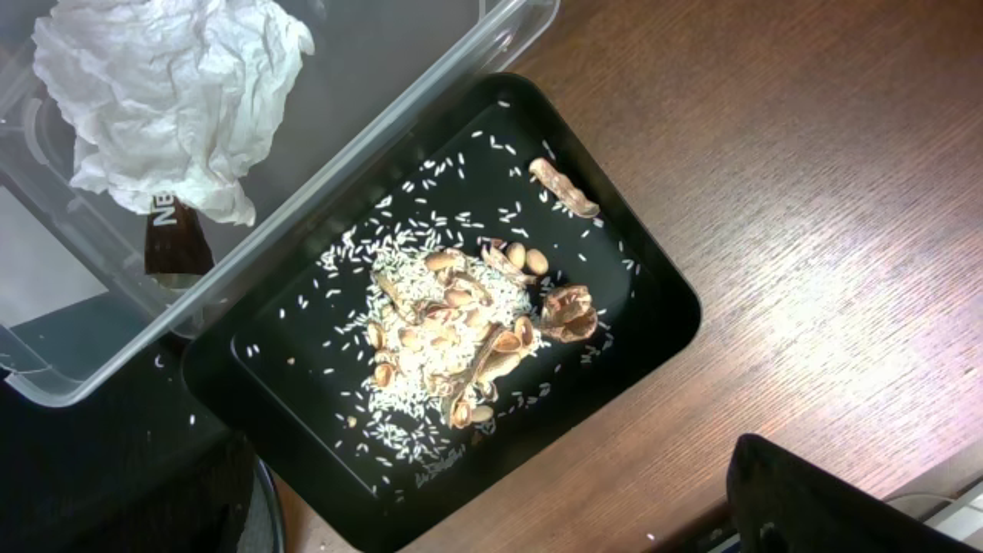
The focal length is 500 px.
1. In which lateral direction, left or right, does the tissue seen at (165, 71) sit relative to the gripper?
Hmm, left.
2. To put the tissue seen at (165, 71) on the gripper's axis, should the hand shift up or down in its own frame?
Go up.
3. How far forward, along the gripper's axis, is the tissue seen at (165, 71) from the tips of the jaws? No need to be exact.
About 19 cm along the axis.
